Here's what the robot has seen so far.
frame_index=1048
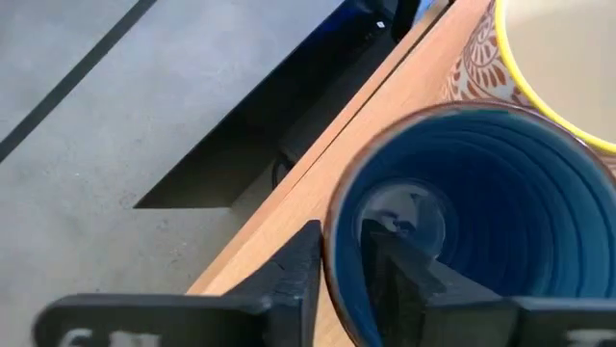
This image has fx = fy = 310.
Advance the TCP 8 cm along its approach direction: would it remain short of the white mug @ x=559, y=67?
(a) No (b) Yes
b
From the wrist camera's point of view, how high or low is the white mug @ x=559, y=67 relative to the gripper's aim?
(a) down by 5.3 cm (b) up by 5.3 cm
b
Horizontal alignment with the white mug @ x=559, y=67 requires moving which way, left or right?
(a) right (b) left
a
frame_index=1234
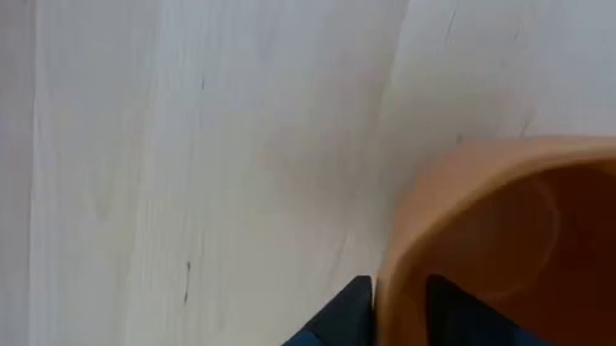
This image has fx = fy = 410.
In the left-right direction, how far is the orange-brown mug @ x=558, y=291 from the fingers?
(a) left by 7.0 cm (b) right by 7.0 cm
b
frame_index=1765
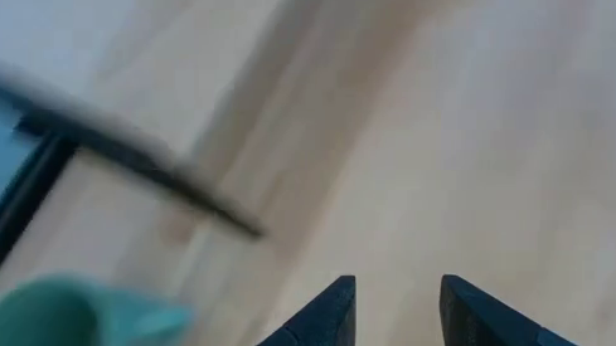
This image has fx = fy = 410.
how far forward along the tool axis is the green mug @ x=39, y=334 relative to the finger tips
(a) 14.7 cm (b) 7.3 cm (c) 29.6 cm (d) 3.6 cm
a
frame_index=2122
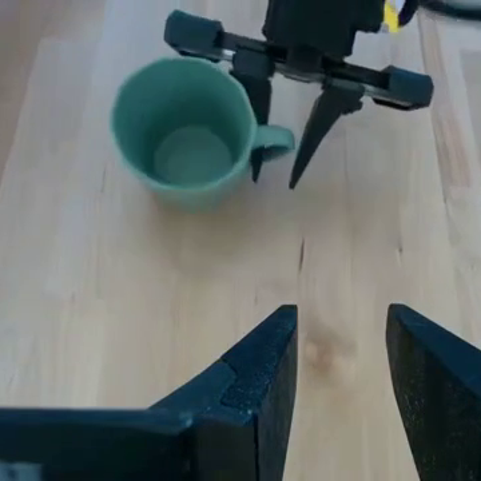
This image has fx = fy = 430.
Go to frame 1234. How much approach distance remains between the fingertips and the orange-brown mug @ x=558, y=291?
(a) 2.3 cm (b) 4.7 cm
b
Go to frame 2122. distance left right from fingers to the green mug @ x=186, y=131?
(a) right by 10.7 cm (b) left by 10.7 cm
b
